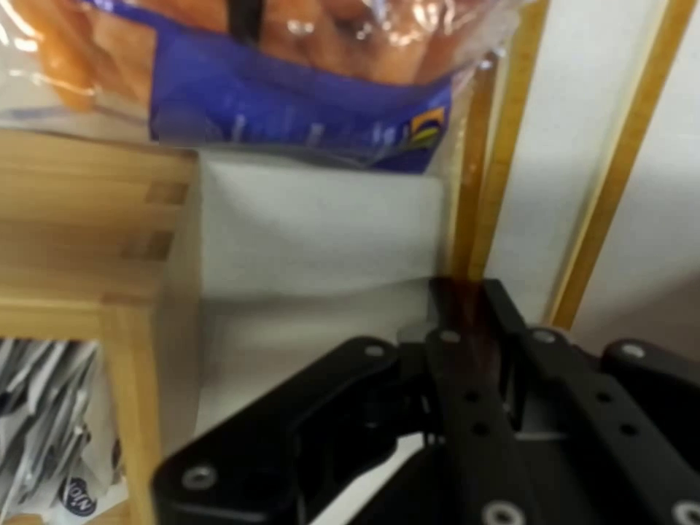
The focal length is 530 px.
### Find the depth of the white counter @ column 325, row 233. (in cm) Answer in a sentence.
The distance between the camera and the white counter @ column 325, row 233 comes out to 15.4cm.

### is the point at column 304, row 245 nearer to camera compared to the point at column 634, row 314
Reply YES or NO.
YES

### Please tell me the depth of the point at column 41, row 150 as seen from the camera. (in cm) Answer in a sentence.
The camera sees the point at column 41, row 150 at a depth of 12.0cm.

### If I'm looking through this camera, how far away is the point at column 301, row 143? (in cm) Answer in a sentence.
From where the picture was taken, the point at column 301, row 143 is about 10.9cm away.

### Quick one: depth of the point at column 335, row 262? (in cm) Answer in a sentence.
Seen from the camera, the point at column 335, row 262 lies at a depth of 16.0cm.

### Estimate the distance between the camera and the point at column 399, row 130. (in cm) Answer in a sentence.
From where the picture was taken, the point at column 399, row 130 is about 11.5cm away.

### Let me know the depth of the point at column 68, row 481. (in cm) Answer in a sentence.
The picture puts the point at column 68, row 481 at a depth of 13.4cm.

